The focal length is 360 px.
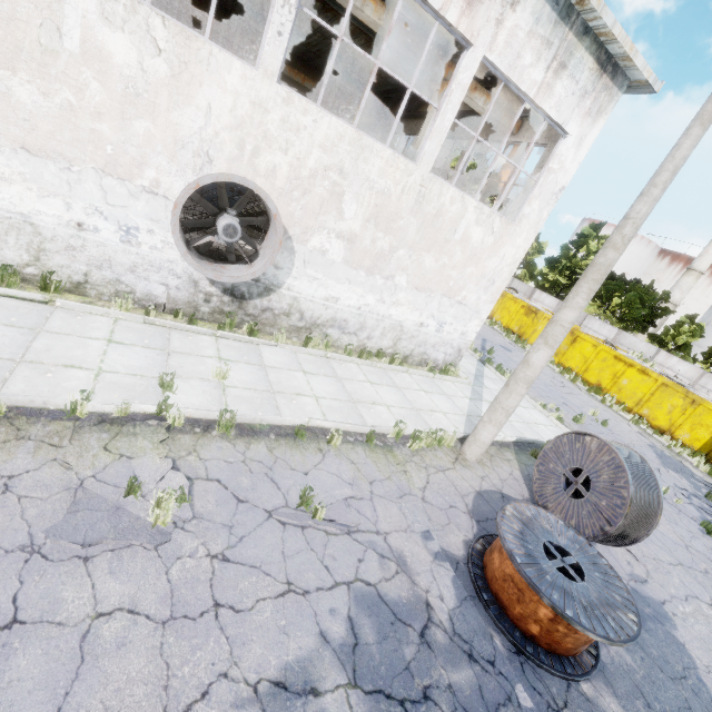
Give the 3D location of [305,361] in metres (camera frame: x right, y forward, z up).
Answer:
(-1.33, 9.32, -0.13)

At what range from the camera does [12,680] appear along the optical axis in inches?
106

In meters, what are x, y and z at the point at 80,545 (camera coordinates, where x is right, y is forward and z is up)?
(-2.67, 3.45, -1.84)

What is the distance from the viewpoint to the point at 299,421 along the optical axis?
6758mm

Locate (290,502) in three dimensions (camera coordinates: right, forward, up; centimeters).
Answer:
(-95, 518, -213)

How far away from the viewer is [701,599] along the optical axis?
734 cm

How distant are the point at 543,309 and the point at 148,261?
92.6 feet

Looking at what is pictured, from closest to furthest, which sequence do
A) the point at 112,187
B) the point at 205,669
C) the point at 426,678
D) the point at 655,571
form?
the point at 205,669 < the point at 426,678 < the point at 112,187 < the point at 655,571

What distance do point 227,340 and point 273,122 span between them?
4.80 metres

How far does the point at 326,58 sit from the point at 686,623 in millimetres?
26304

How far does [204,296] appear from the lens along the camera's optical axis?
8.59 meters

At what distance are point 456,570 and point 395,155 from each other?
28.5 ft

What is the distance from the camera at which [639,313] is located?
2875 centimetres

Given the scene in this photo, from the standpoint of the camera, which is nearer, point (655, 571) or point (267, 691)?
point (267, 691)

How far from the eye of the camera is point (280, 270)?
8.97m

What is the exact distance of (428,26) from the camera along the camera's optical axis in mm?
12164

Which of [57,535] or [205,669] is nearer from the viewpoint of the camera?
[205,669]

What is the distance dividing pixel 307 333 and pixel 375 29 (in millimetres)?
8547

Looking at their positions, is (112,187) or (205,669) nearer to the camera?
(205,669)

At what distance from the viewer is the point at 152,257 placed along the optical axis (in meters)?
7.75

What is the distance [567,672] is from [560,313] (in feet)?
18.6

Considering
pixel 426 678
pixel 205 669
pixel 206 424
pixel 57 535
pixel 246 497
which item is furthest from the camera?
pixel 206 424

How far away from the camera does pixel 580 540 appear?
228 inches
